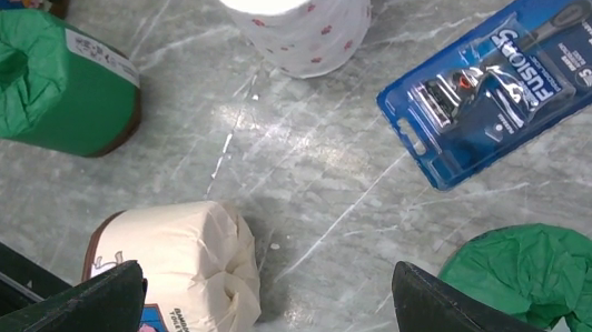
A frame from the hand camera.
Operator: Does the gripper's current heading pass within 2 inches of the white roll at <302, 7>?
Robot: Yes
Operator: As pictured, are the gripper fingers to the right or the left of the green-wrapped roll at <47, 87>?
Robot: Right
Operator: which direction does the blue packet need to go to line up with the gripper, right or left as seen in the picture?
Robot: Left
